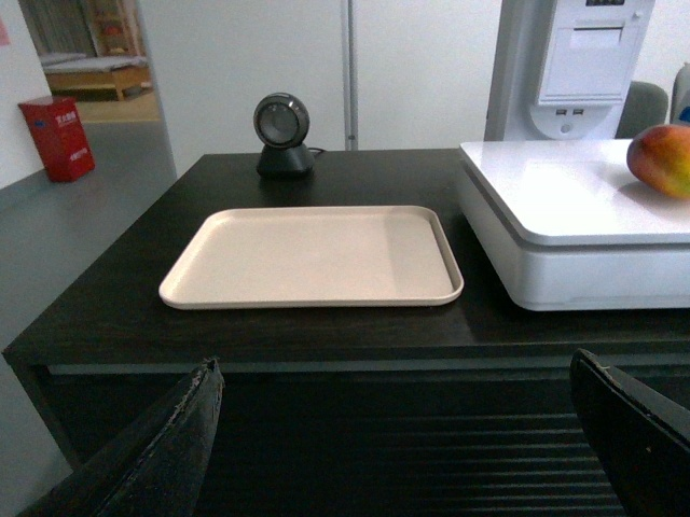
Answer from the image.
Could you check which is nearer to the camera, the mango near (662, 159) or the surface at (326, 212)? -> the mango near (662, 159)
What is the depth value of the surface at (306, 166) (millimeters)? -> 744 millimeters
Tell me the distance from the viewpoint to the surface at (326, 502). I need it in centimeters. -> 43.3 centimeters
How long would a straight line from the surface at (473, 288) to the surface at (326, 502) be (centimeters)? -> 26.2 centimeters
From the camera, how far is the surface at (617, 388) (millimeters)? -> 84 millimeters
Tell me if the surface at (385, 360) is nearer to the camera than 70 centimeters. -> yes
